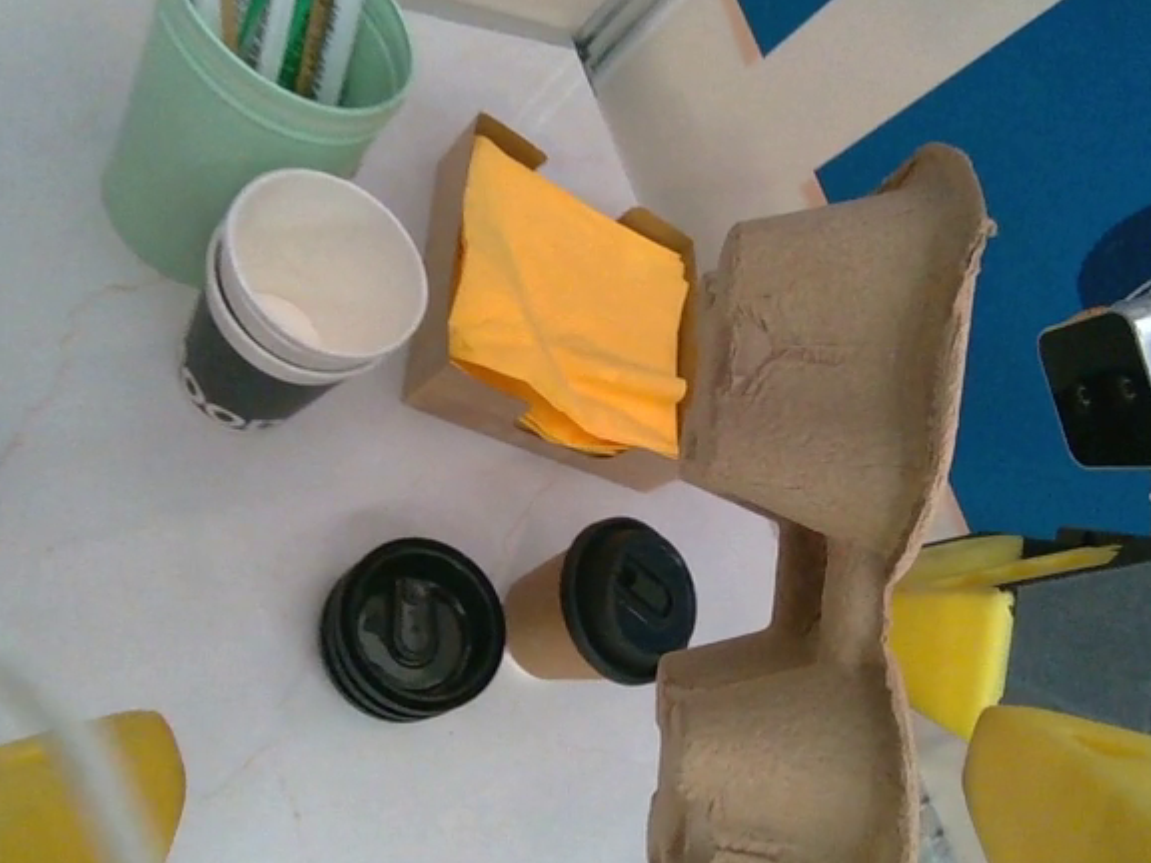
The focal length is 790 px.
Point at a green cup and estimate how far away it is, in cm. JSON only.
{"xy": [208, 124], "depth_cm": 32.8}
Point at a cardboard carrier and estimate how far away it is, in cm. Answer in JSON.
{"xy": [822, 364], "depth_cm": 16.8}
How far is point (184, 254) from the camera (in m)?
0.402
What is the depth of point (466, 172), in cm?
50.9
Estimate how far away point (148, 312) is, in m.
0.406
